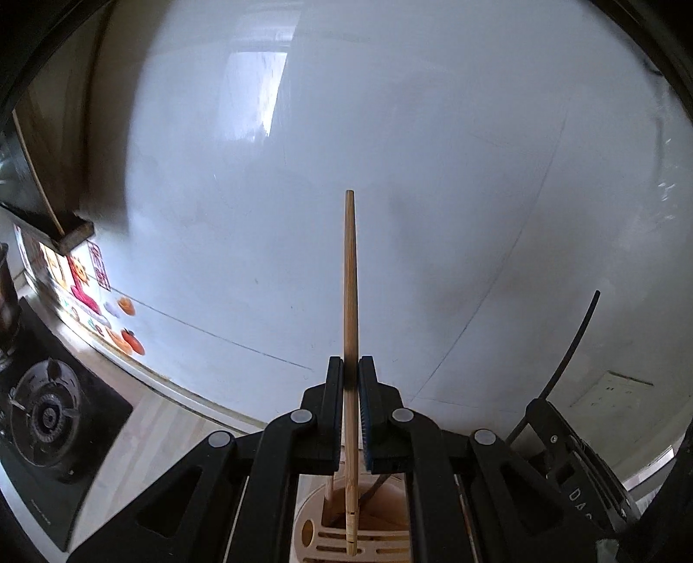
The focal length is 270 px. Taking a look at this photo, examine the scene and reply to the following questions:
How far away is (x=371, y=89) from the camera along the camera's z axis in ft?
0.403

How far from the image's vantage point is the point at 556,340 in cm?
20.2

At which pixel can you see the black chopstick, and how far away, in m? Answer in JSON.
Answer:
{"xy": [572, 348], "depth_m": 0.204}

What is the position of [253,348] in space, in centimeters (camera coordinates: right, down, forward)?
(-10.3, 6.0, 27.2)

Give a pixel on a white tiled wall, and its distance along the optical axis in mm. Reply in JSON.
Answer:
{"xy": [389, 151], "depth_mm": 145}

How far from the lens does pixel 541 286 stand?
176 millimetres

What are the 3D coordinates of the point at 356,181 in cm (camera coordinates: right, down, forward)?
(0.5, -7.2, 16.0)

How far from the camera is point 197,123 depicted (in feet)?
0.470

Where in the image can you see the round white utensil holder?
(320, 537)

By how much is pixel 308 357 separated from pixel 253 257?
4.66 inches

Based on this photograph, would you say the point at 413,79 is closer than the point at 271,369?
Yes

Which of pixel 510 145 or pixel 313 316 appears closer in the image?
pixel 510 145

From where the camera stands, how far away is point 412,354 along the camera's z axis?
0.239 metres

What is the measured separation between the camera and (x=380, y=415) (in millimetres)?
76

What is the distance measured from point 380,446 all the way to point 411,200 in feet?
0.474

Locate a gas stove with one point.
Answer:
(43, 415)

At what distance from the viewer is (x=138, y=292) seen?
261 mm

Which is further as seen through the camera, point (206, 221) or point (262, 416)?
point (262, 416)

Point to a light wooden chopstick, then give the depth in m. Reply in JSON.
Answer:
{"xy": [350, 281], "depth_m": 0.134}

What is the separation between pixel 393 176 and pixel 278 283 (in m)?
0.125

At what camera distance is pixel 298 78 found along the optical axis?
0.122 metres

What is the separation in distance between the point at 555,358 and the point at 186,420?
559mm
